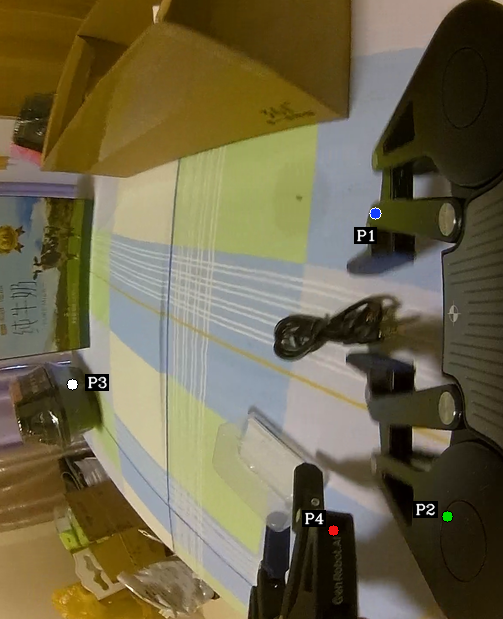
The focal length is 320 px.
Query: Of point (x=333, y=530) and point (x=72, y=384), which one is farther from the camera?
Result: point (x=72, y=384)
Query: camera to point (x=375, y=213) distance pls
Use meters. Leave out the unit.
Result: 0.088
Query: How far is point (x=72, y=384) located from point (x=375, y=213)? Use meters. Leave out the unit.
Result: 0.621
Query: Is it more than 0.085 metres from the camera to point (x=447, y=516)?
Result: no
